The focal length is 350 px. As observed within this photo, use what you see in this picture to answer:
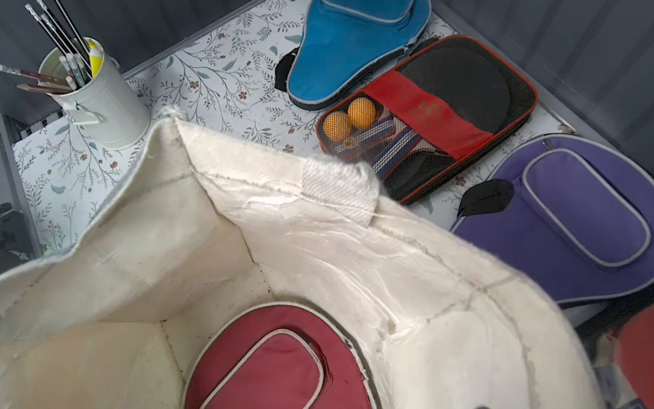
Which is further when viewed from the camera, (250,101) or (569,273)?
(250,101)

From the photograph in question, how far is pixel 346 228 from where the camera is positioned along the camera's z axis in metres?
0.193

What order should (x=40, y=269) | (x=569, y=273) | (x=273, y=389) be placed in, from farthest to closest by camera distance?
1. (x=569, y=273)
2. (x=273, y=389)
3. (x=40, y=269)

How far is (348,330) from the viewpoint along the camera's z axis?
350 mm

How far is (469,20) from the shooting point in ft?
2.012

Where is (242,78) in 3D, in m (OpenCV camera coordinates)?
(-0.142, -0.192, 0.592)

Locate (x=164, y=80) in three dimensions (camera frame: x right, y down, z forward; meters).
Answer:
(-0.279, -0.194, 0.601)

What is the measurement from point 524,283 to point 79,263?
0.706 feet

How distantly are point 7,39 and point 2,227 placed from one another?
270 millimetres

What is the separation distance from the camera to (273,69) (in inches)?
23.48

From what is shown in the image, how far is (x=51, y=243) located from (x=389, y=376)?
505mm

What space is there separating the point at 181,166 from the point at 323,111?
0.391 metres

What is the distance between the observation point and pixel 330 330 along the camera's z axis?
1.154ft

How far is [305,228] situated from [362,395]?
19.2 cm

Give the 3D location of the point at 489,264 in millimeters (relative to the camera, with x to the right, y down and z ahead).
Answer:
(69, 25, 150)

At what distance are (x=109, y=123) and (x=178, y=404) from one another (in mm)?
375

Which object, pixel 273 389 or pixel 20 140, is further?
pixel 20 140

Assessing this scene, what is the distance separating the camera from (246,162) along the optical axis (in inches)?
6.73

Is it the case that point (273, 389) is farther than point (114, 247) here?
Yes

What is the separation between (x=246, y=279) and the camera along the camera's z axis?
0.413m

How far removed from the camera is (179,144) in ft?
0.572

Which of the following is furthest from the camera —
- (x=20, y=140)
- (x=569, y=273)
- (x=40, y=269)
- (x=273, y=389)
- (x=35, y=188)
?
(x=20, y=140)

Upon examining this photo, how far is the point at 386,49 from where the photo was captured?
1.817 ft
